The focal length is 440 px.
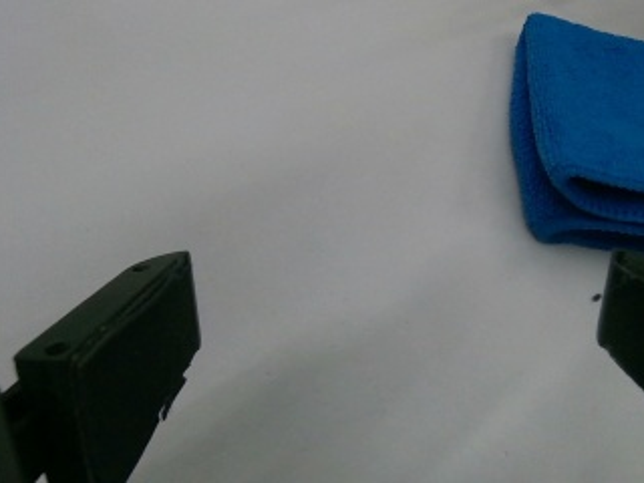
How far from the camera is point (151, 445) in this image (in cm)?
11.5

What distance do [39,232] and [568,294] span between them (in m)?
0.18

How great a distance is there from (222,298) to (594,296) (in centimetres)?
12.9

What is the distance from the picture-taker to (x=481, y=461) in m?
0.12

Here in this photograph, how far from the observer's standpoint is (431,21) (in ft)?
0.83

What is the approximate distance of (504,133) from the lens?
0.20 m

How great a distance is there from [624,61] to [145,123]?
0.776 feet

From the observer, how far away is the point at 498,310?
143 mm

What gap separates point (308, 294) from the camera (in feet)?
0.47

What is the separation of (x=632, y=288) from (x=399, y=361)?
0.229 ft

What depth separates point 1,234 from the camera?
0.498ft

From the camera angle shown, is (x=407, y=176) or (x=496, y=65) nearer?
(x=407, y=176)

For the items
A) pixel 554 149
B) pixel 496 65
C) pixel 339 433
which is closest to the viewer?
pixel 339 433

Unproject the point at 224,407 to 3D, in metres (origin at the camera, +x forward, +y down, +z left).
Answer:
(0.122, 0.046, 0.027)

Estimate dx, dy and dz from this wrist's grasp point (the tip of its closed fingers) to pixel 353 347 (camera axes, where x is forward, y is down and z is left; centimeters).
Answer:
(2.2, 2.6, 0.8)

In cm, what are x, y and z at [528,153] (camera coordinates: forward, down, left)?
(18.2, -3.8, -8.9)

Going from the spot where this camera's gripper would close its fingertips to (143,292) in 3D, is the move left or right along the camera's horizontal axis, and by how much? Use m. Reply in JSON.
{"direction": "left", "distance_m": 0.048}

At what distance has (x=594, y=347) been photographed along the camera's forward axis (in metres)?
0.14

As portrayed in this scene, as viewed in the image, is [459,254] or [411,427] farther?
[459,254]

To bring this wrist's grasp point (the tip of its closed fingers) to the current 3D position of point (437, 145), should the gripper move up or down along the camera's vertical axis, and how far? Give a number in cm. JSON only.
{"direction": "up", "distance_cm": 4.9}

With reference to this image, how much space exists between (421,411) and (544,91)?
0.15 m

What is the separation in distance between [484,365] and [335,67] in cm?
15.9

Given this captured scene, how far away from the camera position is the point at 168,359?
0.258ft

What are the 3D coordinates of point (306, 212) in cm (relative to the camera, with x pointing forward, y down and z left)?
(16.4, -1.1, 0.5)

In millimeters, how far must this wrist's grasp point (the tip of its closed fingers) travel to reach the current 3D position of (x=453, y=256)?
53

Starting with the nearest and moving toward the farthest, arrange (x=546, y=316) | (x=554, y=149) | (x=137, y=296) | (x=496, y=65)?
1. (x=137, y=296)
2. (x=546, y=316)
3. (x=554, y=149)
4. (x=496, y=65)

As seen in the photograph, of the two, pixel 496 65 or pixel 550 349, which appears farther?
pixel 496 65
